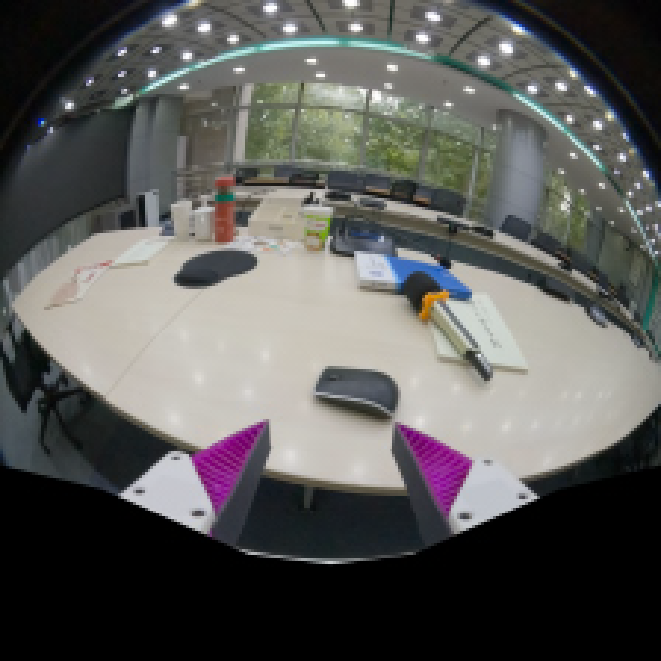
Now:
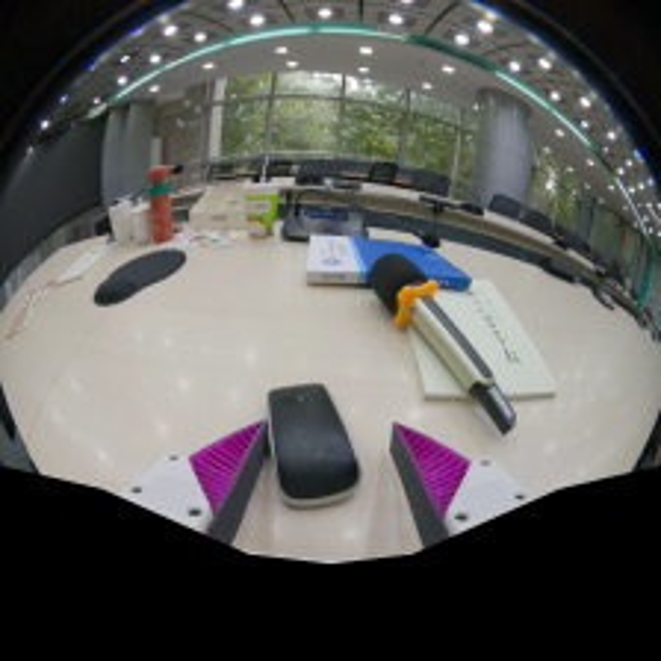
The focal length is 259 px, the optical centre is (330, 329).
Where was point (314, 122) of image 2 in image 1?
[335, 131]
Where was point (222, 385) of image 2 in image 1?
[318, 344]
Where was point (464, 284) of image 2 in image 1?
[466, 296]
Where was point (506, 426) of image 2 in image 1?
[486, 376]
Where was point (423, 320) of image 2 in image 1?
[438, 316]
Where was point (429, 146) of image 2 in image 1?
[447, 162]
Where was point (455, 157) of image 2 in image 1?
[473, 175]
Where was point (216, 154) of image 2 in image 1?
[241, 158]
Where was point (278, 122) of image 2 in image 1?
[301, 129]
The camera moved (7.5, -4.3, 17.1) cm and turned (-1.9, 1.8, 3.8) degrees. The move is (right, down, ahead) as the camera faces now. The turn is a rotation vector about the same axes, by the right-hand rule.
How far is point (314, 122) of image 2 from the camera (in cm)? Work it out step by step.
Same point in image 1: (335, 131)
Lens distortion: too large to triangulate
Depth by eye: about 382.3 cm
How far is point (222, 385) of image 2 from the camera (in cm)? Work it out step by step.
Same point in image 1: (318, 344)
Lens distortion: too large to triangulate
Depth by eye: about 23.4 cm
